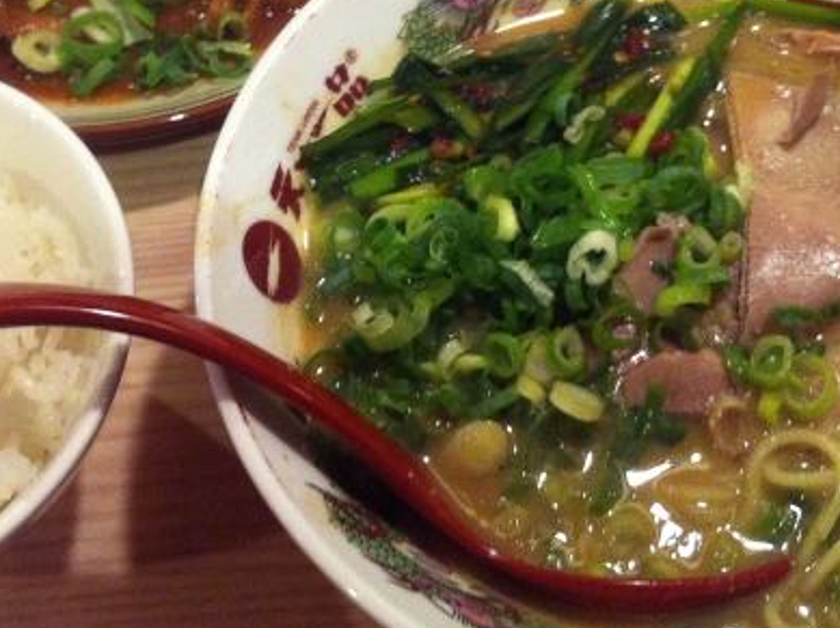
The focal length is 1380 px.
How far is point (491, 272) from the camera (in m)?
0.28
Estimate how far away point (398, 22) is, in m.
0.31
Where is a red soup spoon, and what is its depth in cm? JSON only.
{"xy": [333, 419], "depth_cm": 25.4}
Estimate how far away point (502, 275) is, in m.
0.28
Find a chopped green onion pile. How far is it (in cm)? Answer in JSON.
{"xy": [534, 234], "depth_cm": 28.2}
